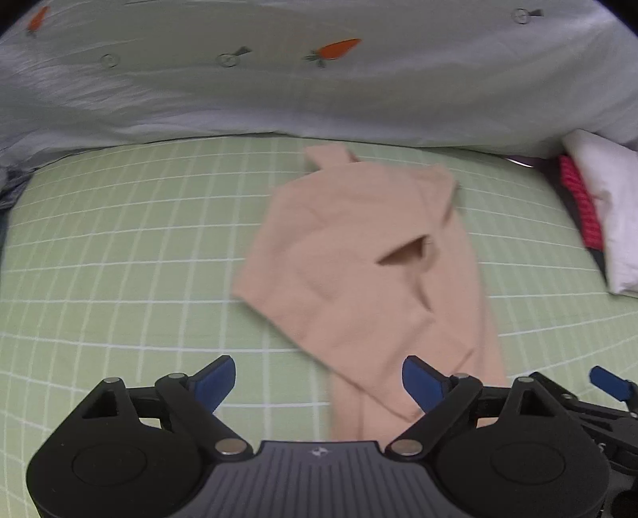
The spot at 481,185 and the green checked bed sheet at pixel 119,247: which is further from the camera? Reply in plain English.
The spot at 481,185, it's more distant.

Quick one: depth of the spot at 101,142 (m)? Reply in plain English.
Somewhere near 0.357 meters.

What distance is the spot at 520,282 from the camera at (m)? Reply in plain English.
It's roughly 0.303 meters from the lens.

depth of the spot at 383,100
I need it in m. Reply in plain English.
Estimated at 0.367 meters.

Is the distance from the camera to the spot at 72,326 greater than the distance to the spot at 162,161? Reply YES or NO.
NO

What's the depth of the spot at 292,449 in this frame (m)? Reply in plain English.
Around 0.060 meters.

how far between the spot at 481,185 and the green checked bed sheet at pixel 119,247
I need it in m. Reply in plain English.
About 0.496 meters apart.

